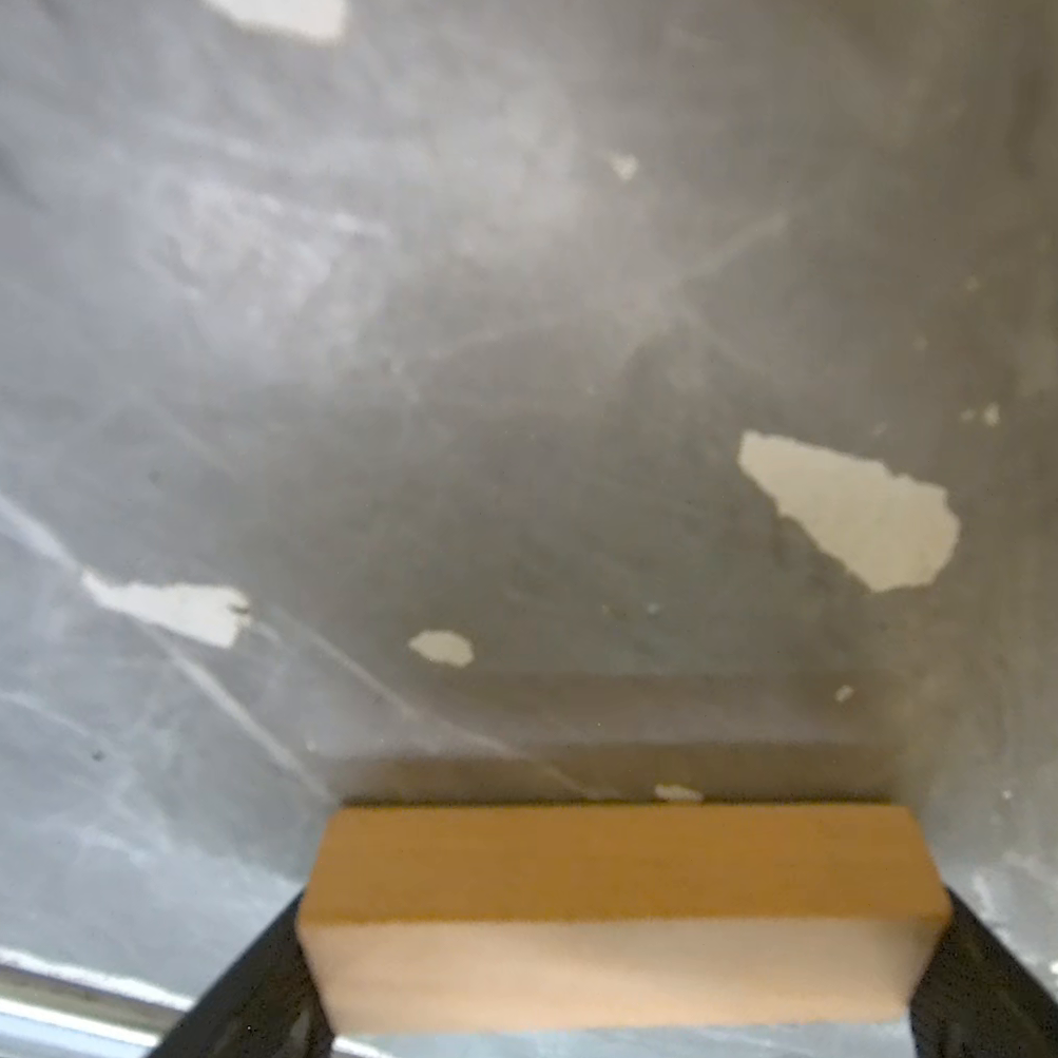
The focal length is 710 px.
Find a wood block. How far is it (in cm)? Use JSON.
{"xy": [573, 916], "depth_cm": 7.9}
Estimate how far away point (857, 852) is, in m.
0.087
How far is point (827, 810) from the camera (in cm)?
9.2
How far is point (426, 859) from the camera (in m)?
0.084
